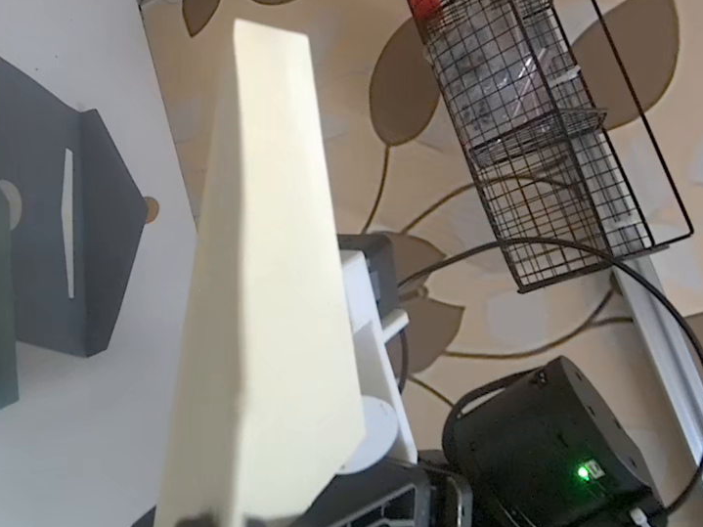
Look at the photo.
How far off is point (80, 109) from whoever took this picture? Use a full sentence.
Point (80, 109) sits 56.3 cm from the camera.
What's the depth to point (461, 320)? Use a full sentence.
Point (461, 320) appears at a camera distance of 73.0 cm.
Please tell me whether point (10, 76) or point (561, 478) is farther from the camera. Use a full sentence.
Of point (10, 76) and point (561, 478), the one with the larger depth is point (10, 76).
